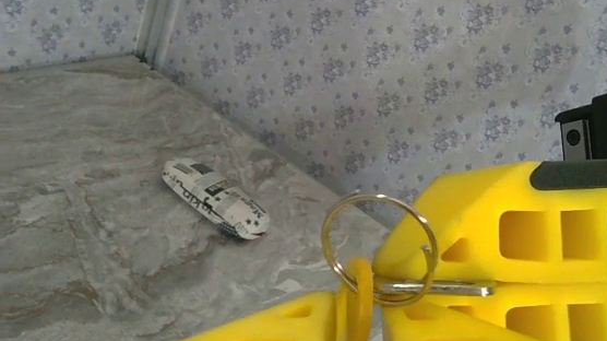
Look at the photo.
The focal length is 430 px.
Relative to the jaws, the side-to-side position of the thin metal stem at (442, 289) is 1.6cm to the right.
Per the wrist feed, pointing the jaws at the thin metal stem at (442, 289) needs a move up.
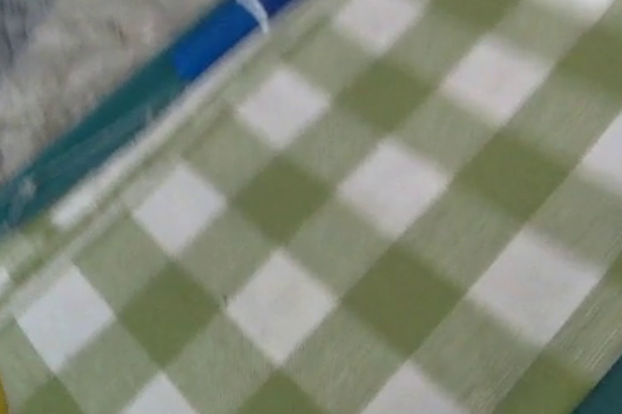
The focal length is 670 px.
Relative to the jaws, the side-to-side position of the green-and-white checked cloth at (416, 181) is 2.5cm to the right.
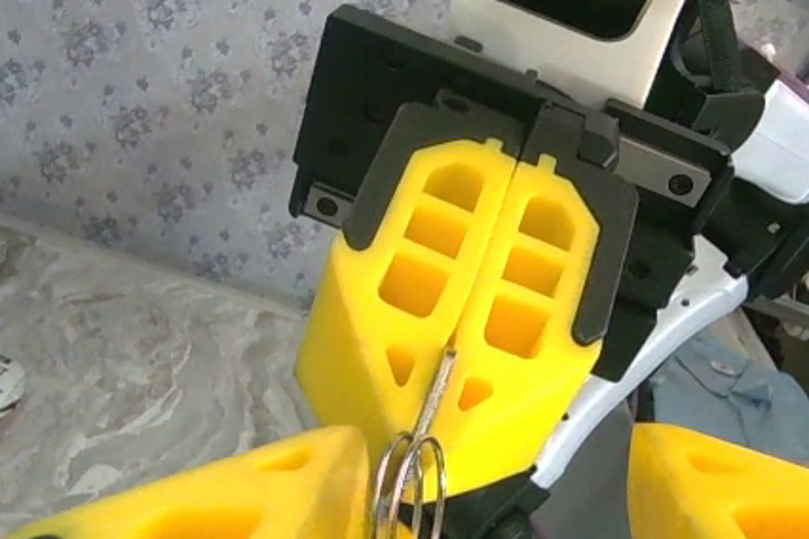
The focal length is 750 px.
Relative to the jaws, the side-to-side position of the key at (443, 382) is 0.9cm to the left.
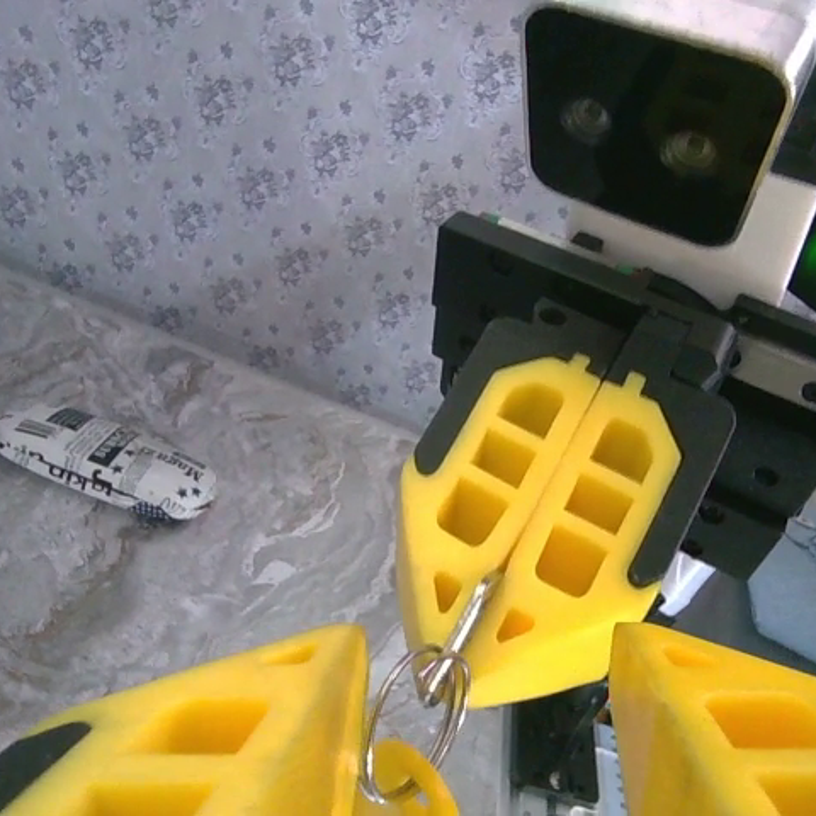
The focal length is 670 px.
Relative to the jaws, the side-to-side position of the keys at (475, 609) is 0.2cm to the left.
